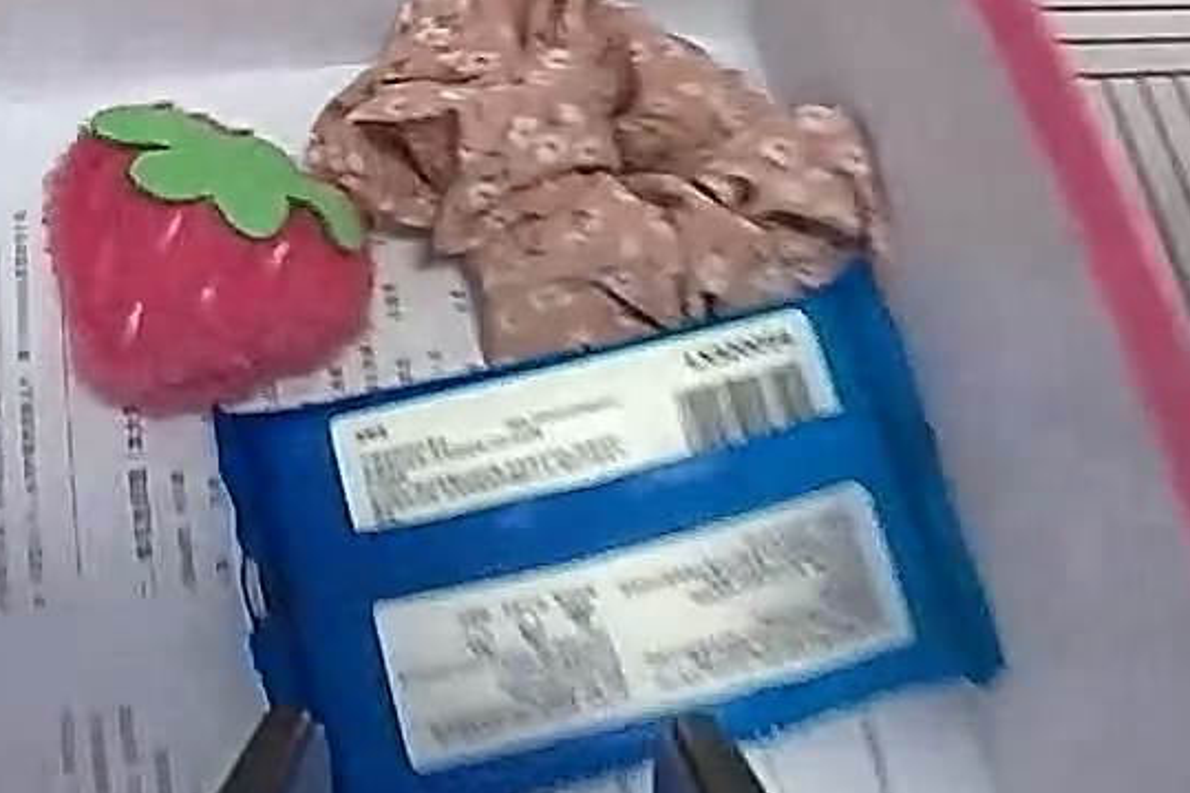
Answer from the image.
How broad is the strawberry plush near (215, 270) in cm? 5.8
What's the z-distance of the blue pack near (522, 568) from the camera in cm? 29.1
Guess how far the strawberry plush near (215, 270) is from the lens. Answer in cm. 29.6
